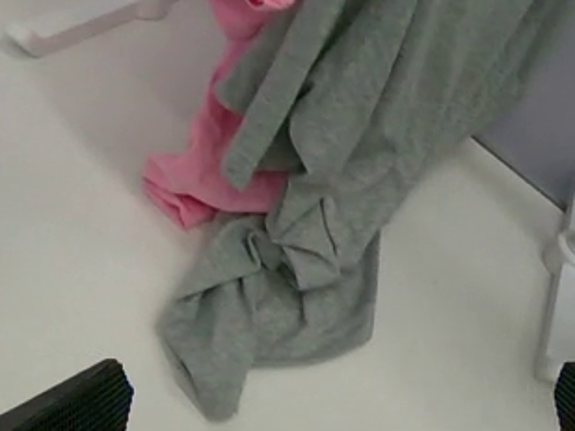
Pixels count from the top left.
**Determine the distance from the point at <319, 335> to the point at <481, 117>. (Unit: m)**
0.312

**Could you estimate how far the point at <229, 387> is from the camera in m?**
0.489

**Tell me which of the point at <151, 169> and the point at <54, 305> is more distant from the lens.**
point at <151, 169>

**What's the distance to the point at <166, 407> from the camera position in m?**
0.482

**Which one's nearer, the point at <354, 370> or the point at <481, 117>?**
point at <354, 370>

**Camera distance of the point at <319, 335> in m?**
0.561

